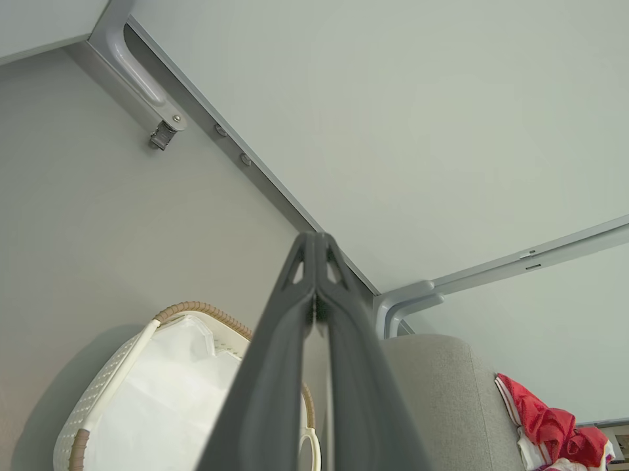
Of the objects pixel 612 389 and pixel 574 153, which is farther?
pixel 612 389

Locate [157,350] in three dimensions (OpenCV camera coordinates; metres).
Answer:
(-0.203, 0.150, 0.409)

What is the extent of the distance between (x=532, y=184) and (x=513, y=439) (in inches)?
19.23

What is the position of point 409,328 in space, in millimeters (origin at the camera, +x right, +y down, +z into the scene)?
(312, 302, 1061)

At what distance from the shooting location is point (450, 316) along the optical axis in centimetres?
99.6

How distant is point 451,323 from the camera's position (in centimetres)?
101.1

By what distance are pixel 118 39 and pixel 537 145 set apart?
2.573 ft

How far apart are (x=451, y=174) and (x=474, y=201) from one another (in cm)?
9.0

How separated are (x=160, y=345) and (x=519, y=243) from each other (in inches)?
31.19

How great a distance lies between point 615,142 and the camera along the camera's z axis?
0.583 m

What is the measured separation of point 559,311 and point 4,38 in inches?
50.32

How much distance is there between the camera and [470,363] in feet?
2.063

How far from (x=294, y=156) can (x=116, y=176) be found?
0.359 meters

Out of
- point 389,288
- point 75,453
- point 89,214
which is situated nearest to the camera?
point 75,453

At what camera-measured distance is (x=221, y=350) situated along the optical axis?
1.522 ft

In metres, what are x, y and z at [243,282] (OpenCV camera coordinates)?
(-0.149, 0.098, 0.672)

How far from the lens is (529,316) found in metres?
0.930

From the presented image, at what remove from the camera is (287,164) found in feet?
2.428

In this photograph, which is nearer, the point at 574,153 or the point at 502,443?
the point at 502,443

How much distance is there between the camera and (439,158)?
668 millimetres

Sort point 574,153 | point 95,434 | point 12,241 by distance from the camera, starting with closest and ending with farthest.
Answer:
1. point 95,434
2. point 12,241
3. point 574,153

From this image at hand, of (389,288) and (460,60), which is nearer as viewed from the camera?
(460,60)

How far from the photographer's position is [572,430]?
530 millimetres
